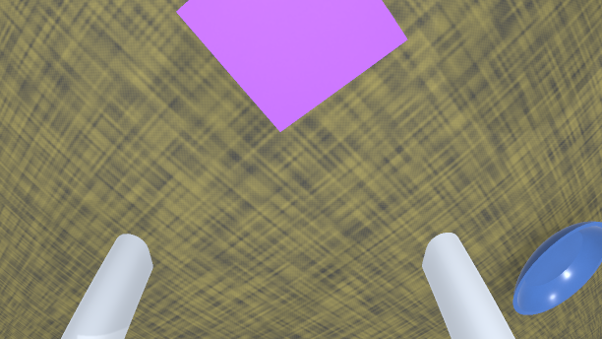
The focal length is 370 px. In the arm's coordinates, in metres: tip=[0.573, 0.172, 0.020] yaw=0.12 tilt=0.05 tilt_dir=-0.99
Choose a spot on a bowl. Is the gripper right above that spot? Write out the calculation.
Bowl: pixel (561, 267)
Spot straight below the gripper: (285, 190)
Offset right in the picture: about 0.176 m
Offset up in the picture: about -0.072 m
Picture right, in the arm's axes = (cos(yaw), sin(yaw)) = (cos(0.12), sin(0.12)) = (0.993, 0.120)
Picture up, in the arm's axes = (-sin(yaw), cos(yaw)) = (-0.120, 0.993)
Move = offset right * picture right + offset up * picture up = 0.176 * (0.993, 0.120) + (-0.072) * (-0.120, 0.993) = (0.183, -0.050) m
Target = tip + move = (0.573, 0.172) + (0.183, -0.050) = (0.756, 0.122) m
Length of the move = sqrt(0.183^2 + (-0.050)^2) = 0.190 m
Lined up (within 0.02 m)? 0.190 >= 0.02, so no
